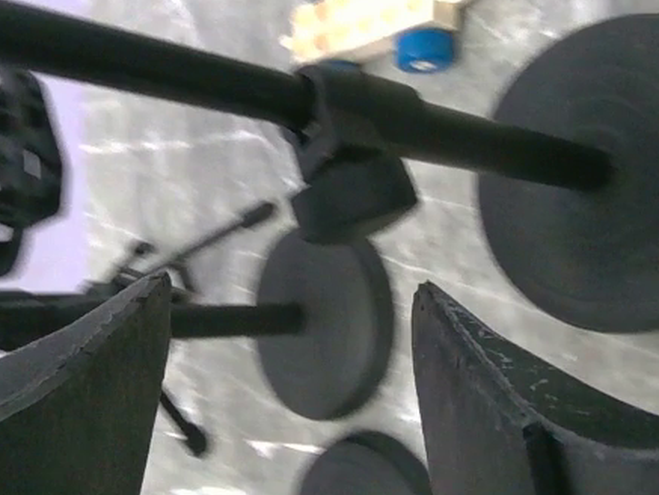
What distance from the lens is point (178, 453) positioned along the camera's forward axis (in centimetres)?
48.6

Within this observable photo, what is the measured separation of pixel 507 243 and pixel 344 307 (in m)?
0.10

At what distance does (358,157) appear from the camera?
0.14 m

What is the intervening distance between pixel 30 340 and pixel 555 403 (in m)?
0.22

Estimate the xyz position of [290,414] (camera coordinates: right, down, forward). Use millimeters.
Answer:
(-23, 98, 388)

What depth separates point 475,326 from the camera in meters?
0.12

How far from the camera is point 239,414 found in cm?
42.9

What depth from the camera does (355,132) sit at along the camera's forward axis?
0.14 m

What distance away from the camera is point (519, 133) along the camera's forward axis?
7.74 inches

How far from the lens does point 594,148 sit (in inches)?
9.07

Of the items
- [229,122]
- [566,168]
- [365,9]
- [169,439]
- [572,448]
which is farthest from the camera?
[169,439]

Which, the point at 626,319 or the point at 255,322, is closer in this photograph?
the point at 626,319

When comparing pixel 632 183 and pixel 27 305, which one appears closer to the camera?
pixel 632 183

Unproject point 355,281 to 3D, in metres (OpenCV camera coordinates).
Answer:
(0.013, 0.017, 0.332)

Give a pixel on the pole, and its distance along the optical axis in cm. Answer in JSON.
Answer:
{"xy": [133, 64], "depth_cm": 12.4}

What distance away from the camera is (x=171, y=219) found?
510 mm

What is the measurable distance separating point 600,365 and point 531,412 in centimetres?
18.9

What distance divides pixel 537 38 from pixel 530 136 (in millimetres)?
93
